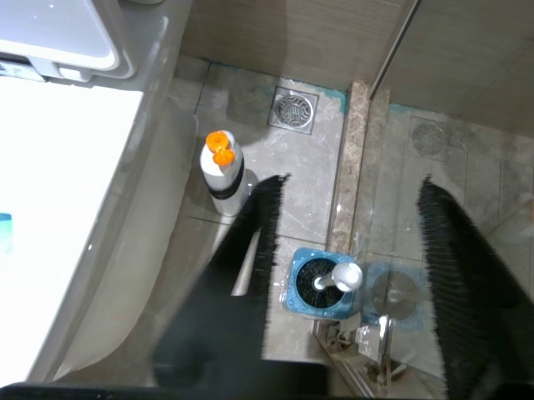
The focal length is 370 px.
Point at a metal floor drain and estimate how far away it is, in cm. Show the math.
Location: (294, 104)
Edges: (272, 105), (314, 115)
Size in the image = √((314 − 272)² + (115 − 105)²) = 43 px
True size ≈ 9.7 cm
Depth = focal length × true size / size in the image = 370 × 9.7 / 43 = 83.5 cm
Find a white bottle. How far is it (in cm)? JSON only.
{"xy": [222, 157], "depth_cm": 51.0}
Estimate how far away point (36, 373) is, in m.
0.314
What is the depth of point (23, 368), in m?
0.304
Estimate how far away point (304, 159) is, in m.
0.823
